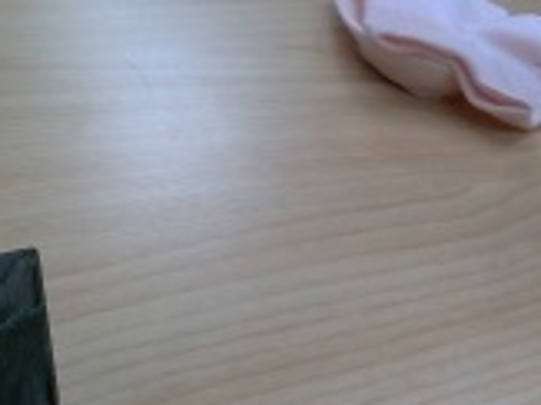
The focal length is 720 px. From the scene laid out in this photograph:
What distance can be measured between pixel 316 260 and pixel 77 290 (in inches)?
2.58

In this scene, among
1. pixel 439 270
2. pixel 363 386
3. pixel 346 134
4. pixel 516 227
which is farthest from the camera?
pixel 346 134

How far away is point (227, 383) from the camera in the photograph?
6.71 inches

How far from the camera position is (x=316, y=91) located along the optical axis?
275 millimetres

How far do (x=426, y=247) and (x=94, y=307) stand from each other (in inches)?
3.87

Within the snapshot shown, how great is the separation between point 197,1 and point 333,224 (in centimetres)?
14.0

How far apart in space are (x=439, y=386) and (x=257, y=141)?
0.350ft

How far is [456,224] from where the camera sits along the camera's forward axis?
0.227 meters

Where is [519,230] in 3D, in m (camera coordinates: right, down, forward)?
(0.081, 0.009, 0.229)

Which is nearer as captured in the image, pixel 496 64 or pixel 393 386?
pixel 393 386

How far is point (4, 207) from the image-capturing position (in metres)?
0.206

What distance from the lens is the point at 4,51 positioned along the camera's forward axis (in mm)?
265

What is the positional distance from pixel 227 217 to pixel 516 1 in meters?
0.232

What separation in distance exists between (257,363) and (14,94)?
13.1cm

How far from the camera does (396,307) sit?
19.6 cm

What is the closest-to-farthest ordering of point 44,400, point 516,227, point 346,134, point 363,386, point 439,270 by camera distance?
point 44,400 → point 363,386 → point 439,270 → point 516,227 → point 346,134

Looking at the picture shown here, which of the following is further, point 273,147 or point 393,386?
point 273,147

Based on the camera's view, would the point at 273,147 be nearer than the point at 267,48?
Yes

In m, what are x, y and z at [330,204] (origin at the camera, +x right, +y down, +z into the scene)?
(0.019, 0.001, 0.226)

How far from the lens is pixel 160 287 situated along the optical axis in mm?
191

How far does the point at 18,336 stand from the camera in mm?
82

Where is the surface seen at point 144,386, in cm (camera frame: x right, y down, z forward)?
(-2.9, 4.3, 16.7)

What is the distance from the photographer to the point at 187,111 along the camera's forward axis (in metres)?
0.253
